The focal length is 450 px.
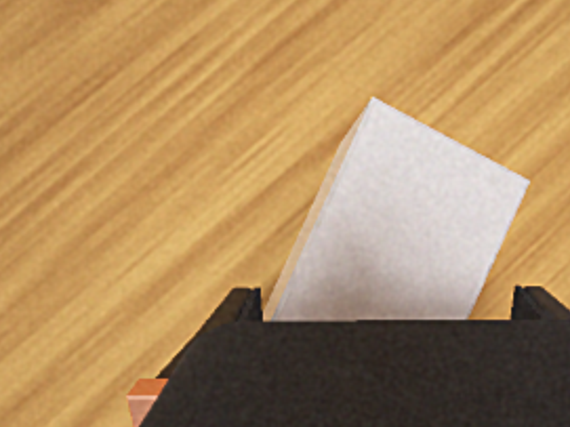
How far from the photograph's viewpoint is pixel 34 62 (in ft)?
0.634

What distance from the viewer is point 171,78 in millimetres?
193

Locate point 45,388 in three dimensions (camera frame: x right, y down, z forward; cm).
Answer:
(-9.2, 6.9, 18.8)

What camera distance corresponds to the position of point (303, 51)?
0.638 feet

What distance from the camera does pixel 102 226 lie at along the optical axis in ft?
0.625

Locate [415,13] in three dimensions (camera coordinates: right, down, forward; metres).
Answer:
(0.057, -0.084, 0.196)

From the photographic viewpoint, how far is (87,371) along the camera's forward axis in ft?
0.616

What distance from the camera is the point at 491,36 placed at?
0.641 feet

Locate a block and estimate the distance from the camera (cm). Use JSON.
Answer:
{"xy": [398, 228], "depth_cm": 12.3}

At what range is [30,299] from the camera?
7.45 inches

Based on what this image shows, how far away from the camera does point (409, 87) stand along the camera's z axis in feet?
0.637
